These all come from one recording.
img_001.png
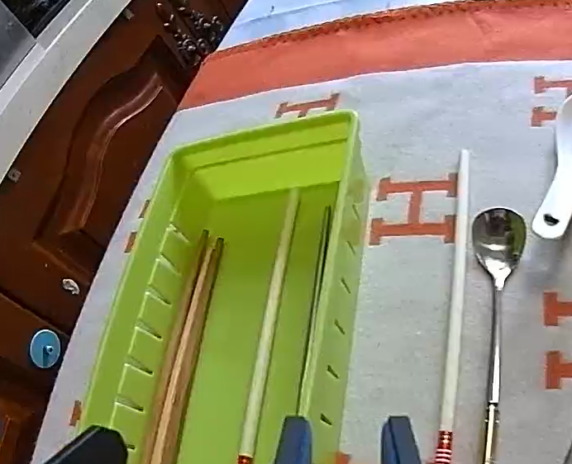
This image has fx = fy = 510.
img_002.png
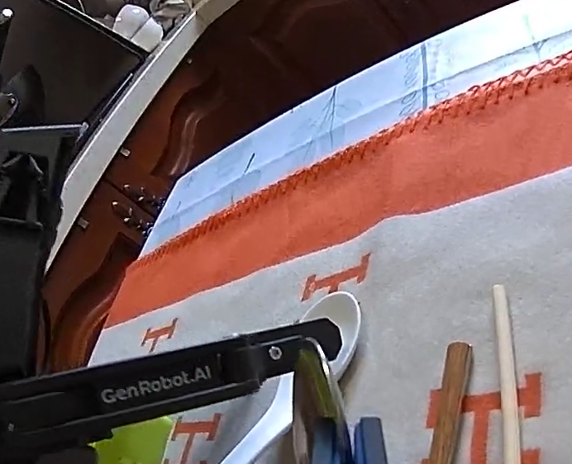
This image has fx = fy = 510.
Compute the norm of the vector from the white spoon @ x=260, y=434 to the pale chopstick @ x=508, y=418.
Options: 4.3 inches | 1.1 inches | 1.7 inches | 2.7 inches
4.3 inches
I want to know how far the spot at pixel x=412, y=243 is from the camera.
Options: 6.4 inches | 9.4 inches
9.4 inches
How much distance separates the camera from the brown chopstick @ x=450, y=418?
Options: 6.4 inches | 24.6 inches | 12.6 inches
6.4 inches
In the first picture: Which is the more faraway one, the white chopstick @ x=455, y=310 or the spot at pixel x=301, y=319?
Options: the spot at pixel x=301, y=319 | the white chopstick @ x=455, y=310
the spot at pixel x=301, y=319
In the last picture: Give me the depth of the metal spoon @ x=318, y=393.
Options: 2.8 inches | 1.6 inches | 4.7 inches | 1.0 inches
4.7 inches
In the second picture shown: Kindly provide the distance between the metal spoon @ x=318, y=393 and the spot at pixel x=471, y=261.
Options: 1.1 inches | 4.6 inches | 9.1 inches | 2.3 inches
4.6 inches
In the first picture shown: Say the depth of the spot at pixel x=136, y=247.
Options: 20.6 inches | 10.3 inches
10.3 inches
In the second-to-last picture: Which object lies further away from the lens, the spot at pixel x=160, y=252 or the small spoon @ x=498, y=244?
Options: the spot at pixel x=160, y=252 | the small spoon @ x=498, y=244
the spot at pixel x=160, y=252
